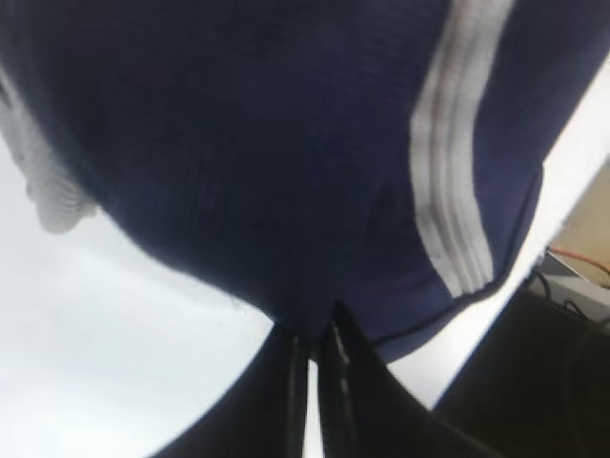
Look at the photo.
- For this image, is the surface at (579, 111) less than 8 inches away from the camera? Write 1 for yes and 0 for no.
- 0
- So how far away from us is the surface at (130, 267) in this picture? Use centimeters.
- About 31.9 centimeters
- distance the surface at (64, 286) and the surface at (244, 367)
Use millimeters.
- About 134 millimeters
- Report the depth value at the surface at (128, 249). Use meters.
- About 0.319 meters
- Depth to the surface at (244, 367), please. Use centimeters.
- About 31.6 centimeters
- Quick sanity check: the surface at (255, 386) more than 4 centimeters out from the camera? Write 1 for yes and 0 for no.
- 1
